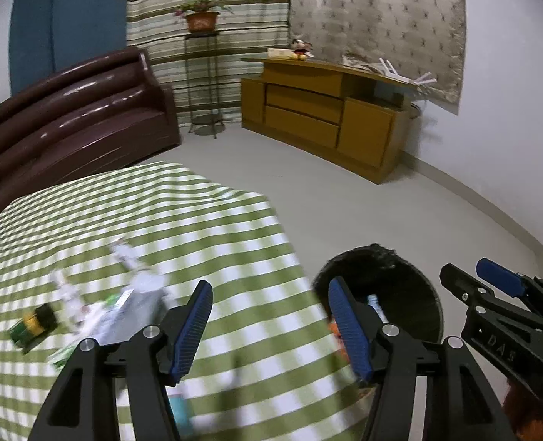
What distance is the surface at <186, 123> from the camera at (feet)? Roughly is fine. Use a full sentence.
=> The estimated depth of the surface at <186, 123> from the camera is 6 ft.
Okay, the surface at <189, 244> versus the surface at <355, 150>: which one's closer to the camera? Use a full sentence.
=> From the camera's viewpoint, the closer of the surface at <189, 244> and the surface at <355, 150> is the surface at <189, 244>.
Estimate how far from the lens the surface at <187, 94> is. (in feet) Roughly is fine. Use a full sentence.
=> The distance from the camera to the surface at <187, 94> comes out to 6 ft.
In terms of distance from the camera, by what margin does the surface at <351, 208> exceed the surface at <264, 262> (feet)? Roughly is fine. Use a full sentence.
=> Seen from the camera, the surface at <351, 208> lies further off than the surface at <264, 262> by about 3 ft.
